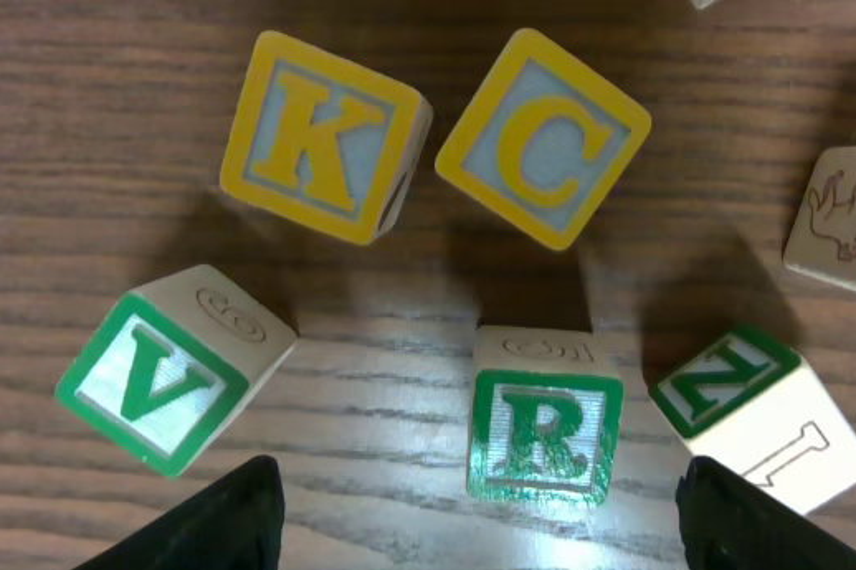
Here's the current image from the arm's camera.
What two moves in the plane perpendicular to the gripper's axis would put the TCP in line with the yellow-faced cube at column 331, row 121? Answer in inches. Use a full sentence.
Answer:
Aligning the claw with the yellow-faced cube at column 331, row 121 in the gripper frame takes 1.0 in to the left and 2.3 in up.
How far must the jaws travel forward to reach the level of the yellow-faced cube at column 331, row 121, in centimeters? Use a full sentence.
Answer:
The yellow-faced cube at column 331, row 121 lies ahead of the gripper tips, along the gripper axis, by 2.8 cm.
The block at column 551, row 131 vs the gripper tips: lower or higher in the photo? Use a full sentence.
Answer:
In the photo, the block at column 551, row 131 appears higher than the gripper tips.
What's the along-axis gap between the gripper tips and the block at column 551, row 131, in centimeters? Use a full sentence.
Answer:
The along-axis distance from the fingertips to the block at column 551, row 131 works out to 2.8 cm.
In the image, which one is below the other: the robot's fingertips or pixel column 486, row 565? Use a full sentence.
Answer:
Pixel column 486, row 565 appears below the robot's fingertips in the image.
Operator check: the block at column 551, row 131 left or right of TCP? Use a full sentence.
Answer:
Measured against the claw, the block at column 551, row 131 lies right.
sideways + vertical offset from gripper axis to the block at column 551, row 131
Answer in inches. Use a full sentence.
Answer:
The in-plane displacement from the gripper axis to the block at column 551, row 131 amounts to 0.6 in to the right and 2.2 in up.
